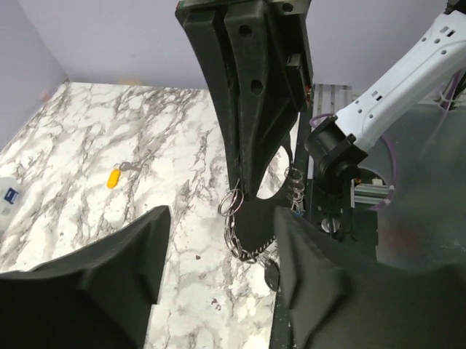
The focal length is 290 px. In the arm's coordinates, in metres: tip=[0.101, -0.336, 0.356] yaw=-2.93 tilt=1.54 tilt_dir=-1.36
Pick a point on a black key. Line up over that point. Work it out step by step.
Black key: pixel (272, 283)
Going straight down, the gripper lands at: (252, 334)
Gap right in the picture ≈ 0.035 m
Gap up in the picture ≈ 0.070 m
Picture right, in the arm's axes = (cos(yaw), sin(yaw)) = (cos(-2.93), sin(-2.93)) = (-0.978, -0.210)
Picture up, in the arm's axes = (-sin(yaw), cos(yaw)) = (0.210, -0.978)
Move = gap right × picture right + gap up × picture up = 0.035 × (-0.978, -0.210) + 0.070 × (0.210, -0.978) = (-0.020, -0.076) m
Target = tip + move = (0.101, -0.336) + (-0.020, -0.076) = (0.081, -0.412) m
Length of the move = √((-0.020)² + (-0.076)²) = 0.079 m
Lined up before the move (within 0.02 m)? 0.079 ≥ 0.02, so no
